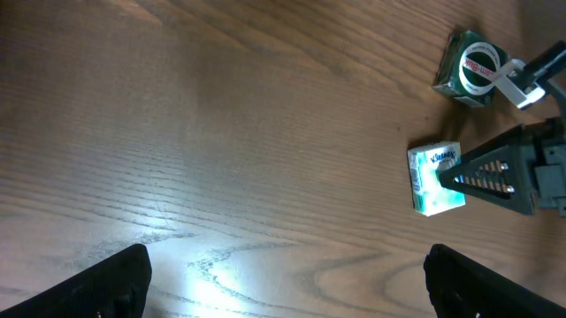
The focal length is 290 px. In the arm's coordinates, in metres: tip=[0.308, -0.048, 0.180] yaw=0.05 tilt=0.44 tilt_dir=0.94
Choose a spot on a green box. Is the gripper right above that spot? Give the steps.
Green box: at (474, 58)
Spot straight below the gripper: (227, 172)
Offset right in the image ≈ 0.259 m
Offset up in the image ≈ 0.119 m
Image right, in the arm's axes = (cos(yaw), sin(yaw)) = (cos(0.05), sin(0.05)) = (0.999, 0.050)
Image up, in the arm's axes = (-sin(yaw), cos(yaw)) = (-0.050, 0.999)
Move = offset right × image right + offset up × image up = 0.259 × (0.999, 0.050) + 0.119 × (-0.050, 0.999) = (0.253, 0.132) m
New position = tip + move = (0.308, -0.048) + (0.253, 0.132) = (0.561, 0.084) m
Distance to move = √(0.253² + 0.132²) = 0.285 m
Lined up (within 0.02 m)? 0.285 ≥ 0.02, so no
